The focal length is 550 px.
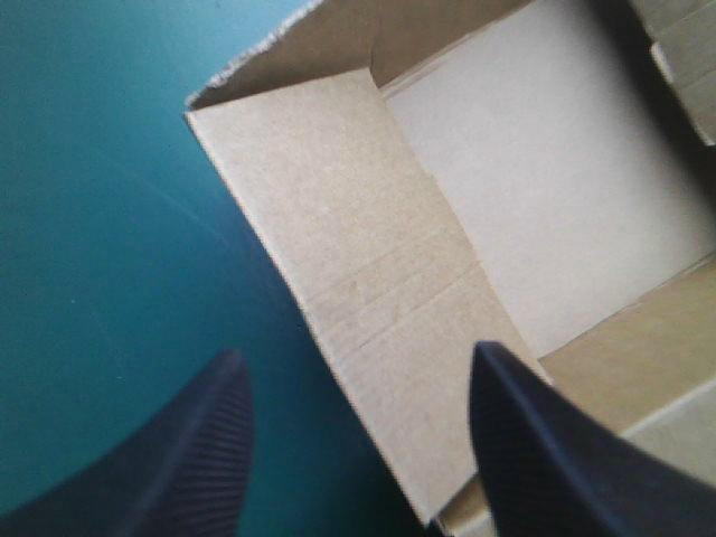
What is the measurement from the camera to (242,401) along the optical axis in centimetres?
10.9

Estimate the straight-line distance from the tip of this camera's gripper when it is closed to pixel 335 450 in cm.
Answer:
20.1

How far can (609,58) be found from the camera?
1.032 feet

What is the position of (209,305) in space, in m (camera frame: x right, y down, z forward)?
(-0.080, 0.036, 0.308)

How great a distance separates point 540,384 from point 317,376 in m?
0.221

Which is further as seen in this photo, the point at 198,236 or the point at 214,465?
the point at 198,236

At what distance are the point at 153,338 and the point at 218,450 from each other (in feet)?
0.756

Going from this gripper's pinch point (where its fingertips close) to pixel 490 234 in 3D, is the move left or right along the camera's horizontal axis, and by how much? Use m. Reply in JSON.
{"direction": "right", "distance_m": 0.074}

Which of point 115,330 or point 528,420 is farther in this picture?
point 115,330

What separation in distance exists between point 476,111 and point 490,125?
12mm

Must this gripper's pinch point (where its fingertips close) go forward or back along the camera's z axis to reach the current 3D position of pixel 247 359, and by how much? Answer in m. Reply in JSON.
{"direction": "forward", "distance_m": 0.186}

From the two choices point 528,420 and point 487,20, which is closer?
point 528,420

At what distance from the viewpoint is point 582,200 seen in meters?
0.308

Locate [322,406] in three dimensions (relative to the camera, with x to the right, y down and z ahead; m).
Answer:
(-0.017, 0.091, 0.304)

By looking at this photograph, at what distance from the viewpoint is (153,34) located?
1.038ft

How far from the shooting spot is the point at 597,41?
1.035ft

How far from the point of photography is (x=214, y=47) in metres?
0.317

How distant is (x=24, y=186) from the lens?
1.026ft

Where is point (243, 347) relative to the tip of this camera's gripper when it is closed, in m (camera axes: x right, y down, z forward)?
(-0.063, 0.027, 0.186)

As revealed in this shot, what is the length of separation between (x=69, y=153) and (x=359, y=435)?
0.225m

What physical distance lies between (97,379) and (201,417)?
252mm

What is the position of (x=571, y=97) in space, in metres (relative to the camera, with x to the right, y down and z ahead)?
(0.122, -0.080, 0.313)

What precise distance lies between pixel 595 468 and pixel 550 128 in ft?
0.884

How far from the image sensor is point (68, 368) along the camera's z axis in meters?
0.307

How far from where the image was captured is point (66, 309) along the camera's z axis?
1.014ft
